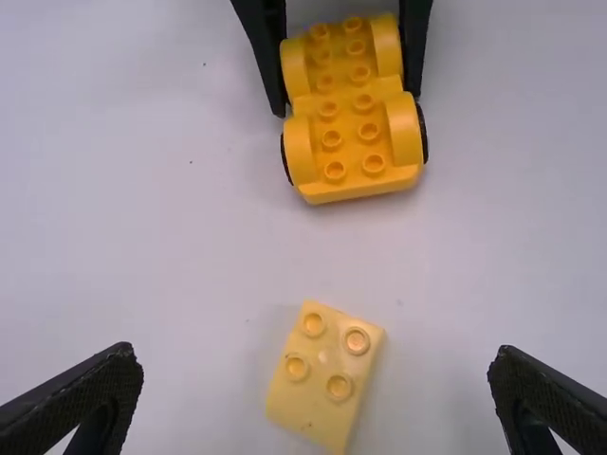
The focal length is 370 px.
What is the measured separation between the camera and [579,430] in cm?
6.4

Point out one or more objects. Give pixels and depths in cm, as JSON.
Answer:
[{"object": "brick", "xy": [325, 377], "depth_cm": 12.8}]

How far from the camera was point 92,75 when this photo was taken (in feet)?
0.84

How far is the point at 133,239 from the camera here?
0.639 feet

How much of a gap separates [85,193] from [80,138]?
44 millimetres

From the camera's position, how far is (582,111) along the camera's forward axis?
163mm

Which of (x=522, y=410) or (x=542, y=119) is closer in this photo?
(x=522, y=410)

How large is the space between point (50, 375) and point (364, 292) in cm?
15.6

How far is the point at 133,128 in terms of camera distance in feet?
0.74

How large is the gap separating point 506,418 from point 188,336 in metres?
0.13

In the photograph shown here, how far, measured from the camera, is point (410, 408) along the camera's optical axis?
137 millimetres

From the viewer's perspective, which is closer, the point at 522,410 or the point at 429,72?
the point at 522,410

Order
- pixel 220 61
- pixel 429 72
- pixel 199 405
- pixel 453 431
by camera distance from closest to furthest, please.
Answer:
pixel 453 431 < pixel 199 405 < pixel 429 72 < pixel 220 61

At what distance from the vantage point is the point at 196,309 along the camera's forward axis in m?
0.17

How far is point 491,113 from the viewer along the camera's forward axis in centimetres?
17.3

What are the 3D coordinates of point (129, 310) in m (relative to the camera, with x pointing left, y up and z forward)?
(0.089, -0.039, 0.180)

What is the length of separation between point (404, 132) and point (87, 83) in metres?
0.23

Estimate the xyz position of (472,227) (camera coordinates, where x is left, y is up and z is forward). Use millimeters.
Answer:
(-68, 1, 156)
